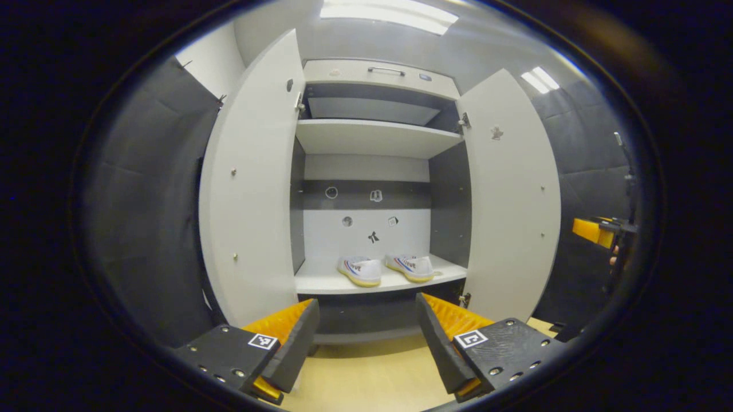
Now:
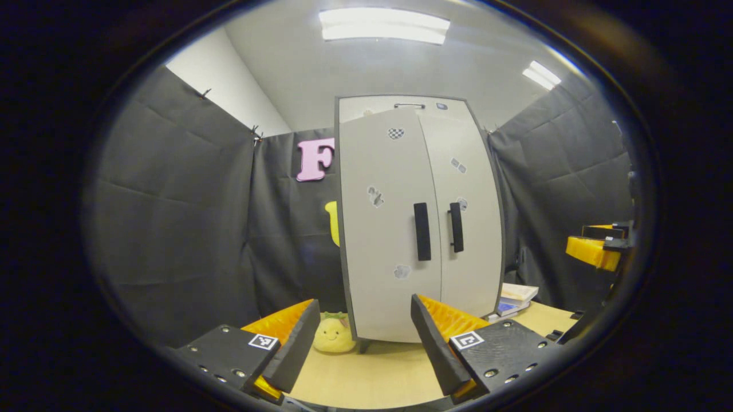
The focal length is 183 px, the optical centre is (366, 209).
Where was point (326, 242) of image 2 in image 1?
hidden
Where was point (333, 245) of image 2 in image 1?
hidden
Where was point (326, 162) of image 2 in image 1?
hidden
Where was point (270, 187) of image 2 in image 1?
hidden
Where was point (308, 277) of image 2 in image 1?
hidden
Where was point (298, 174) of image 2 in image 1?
hidden
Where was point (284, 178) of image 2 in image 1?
hidden
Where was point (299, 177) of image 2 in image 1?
hidden
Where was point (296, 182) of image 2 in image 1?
hidden
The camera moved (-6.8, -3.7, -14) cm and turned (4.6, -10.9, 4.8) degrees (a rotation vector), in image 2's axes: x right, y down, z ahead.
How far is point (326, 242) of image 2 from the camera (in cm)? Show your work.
In image 1: hidden, so can't triangulate
Depth by eye ≈ 115.9 cm
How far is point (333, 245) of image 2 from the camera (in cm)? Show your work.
In image 1: hidden, so can't triangulate
Depth by eye ≈ 115.9 cm
